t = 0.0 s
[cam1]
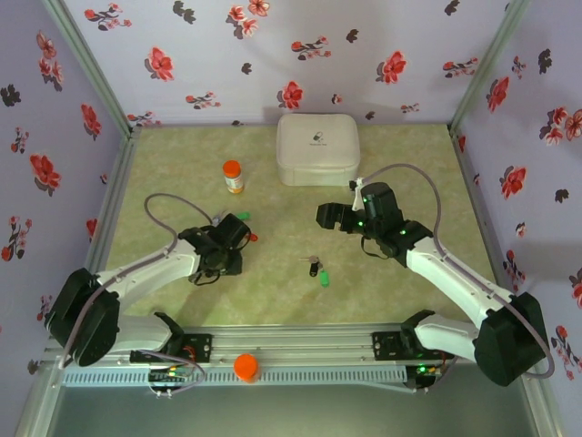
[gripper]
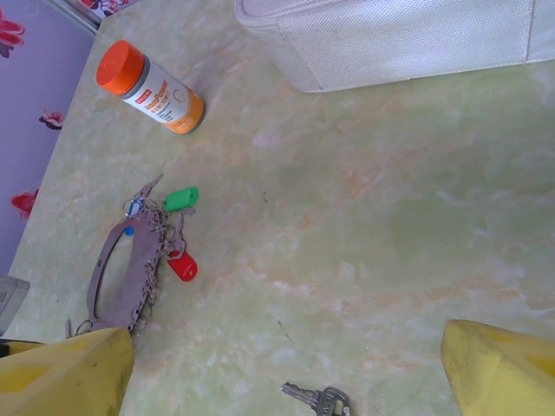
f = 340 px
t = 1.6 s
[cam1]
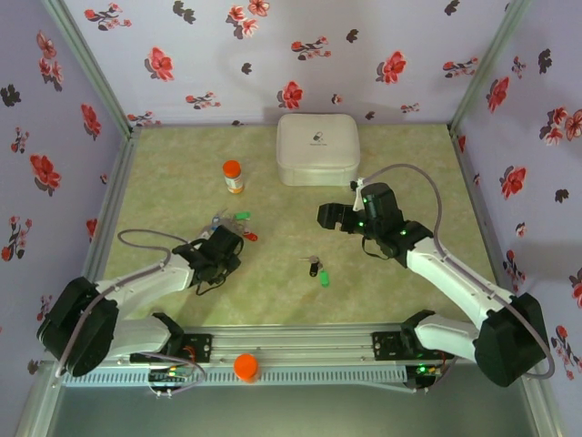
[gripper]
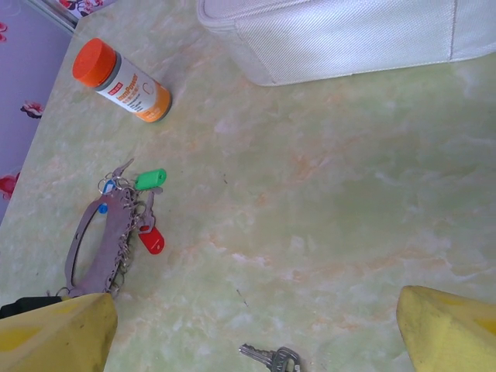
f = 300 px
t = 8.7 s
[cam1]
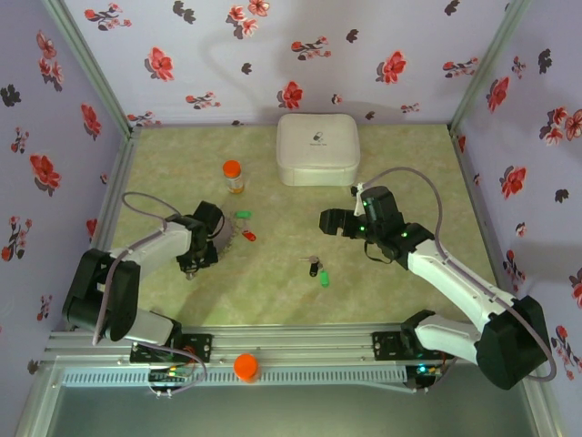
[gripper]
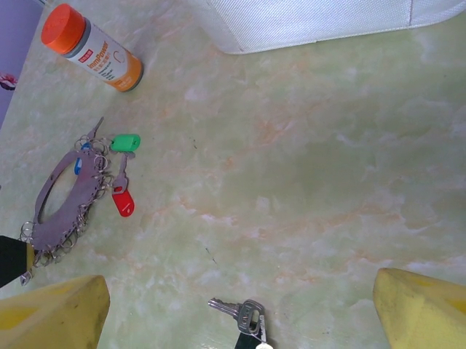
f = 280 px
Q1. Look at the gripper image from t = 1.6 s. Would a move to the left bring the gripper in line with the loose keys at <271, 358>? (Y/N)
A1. N.

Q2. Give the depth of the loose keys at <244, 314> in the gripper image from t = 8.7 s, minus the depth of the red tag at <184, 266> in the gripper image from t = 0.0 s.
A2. -11.2 cm.

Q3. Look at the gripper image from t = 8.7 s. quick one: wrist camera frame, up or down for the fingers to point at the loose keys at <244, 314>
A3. Down.

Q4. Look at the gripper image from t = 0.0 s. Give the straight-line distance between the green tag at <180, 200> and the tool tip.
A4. 30.6 cm.

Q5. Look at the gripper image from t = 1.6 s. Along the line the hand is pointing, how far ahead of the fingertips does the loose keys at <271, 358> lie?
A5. 9.1 cm.

